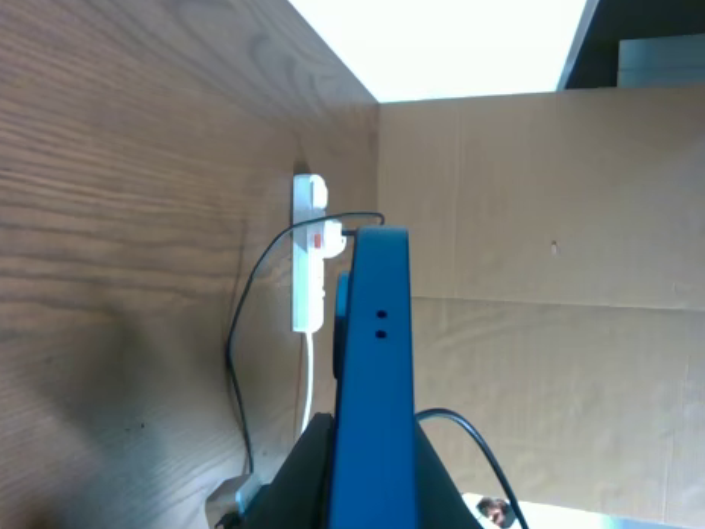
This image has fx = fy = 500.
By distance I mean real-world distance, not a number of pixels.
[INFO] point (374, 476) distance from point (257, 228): 50.5 centimetres.
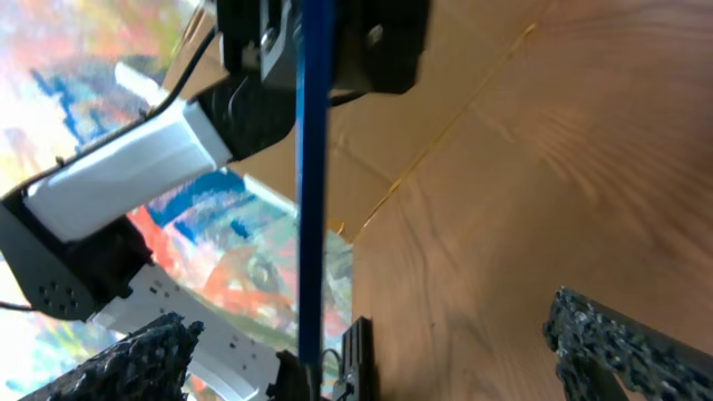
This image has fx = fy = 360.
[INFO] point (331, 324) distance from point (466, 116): 73.2 centimetres.
